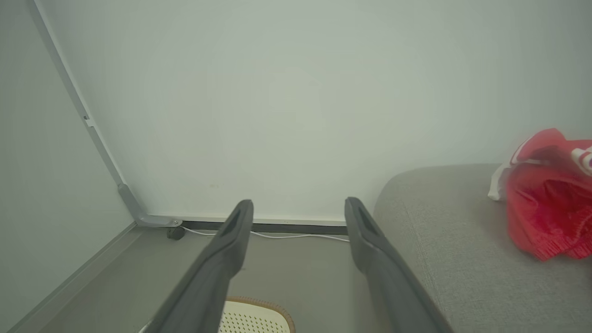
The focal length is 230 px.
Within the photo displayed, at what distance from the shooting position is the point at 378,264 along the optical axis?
0.073m

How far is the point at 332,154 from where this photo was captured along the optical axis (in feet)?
2.341

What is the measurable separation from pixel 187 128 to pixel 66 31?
0.455 meters

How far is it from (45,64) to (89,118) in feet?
0.627

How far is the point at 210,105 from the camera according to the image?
27.75 inches

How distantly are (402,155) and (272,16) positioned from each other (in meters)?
0.511

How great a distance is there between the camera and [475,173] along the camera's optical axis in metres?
0.433

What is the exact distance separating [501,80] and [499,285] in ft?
1.727

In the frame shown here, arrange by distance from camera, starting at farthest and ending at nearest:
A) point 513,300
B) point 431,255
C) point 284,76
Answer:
1. point 284,76
2. point 431,255
3. point 513,300

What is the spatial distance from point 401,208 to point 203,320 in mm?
431

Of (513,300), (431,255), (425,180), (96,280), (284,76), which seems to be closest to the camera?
(513,300)

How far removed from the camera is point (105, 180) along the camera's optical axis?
851 millimetres

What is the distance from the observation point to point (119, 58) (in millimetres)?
674

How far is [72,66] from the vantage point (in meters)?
0.709

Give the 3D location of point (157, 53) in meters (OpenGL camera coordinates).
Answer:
(-0.394, 0.378, -0.650)

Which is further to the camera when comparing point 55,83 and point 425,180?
point 55,83

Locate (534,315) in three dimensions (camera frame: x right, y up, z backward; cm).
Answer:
(23.2, -12.6, -20.3)

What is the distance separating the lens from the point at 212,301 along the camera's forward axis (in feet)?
0.223

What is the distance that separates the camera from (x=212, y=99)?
0.694 m

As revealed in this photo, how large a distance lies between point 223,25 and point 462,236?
69.6 cm

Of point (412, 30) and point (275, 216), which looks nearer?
point (412, 30)

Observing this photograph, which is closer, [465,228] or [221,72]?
[465,228]

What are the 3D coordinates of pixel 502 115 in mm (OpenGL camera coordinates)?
(533, 174, -560)
